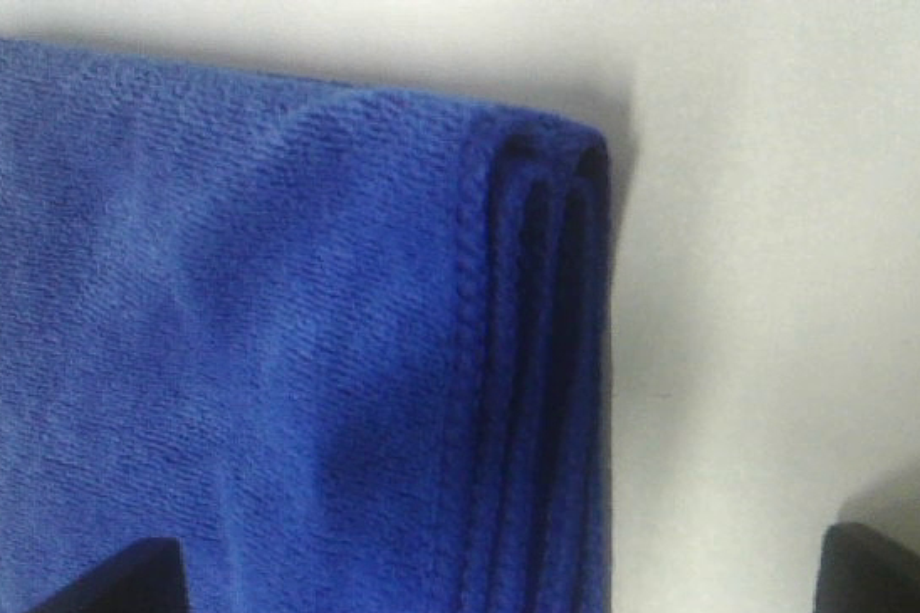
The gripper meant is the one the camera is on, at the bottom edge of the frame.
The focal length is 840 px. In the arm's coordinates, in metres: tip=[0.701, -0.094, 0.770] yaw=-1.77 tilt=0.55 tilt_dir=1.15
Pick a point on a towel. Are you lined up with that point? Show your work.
Towel: pixel (266, 403)
Spot straight below the gripper: (558, 542)
Gap right in the image ~ -0.054 m
Gap up in the image ~ 0.018 m
Image right, in the arm's axes = (cos(yaw), sin(yaw)) = (cos(-1.77), sin(-1.77)) = (-0.198, -0.980)
Image up, in the arm's axes = (-sin(yaw), cos(yaw)) = (0.980, -0.198)
Move = gap right * image right + gap up * image up = -0.054 * (-0.198, -0.980) + 0.018 * (0.980, -0.198) = (0.028, 0.049) m
Target = tip + move = (0.701, -0.094) + (0.028, 0.049) = (0.729, -0.045) m
Distance to move = sqrt(0.028**2 + 0.049**2) = 0.056 m
Lined up (within 0.02 m)? 0.056 >= 0.02, so no
